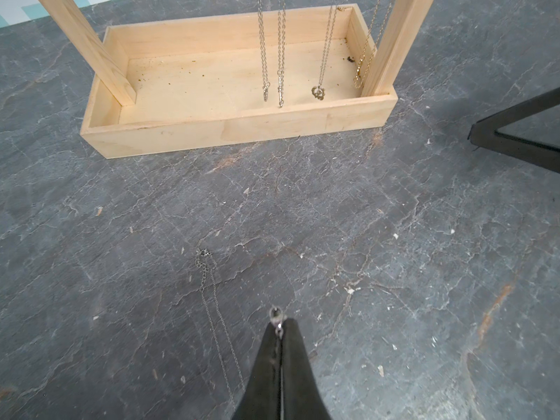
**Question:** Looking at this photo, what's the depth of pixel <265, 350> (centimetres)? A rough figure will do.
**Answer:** 8 cm from the camera.

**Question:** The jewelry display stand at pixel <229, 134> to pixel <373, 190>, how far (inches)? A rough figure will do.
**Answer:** Around 6 in, point to point.

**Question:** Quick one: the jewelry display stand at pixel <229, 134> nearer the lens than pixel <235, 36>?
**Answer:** yep

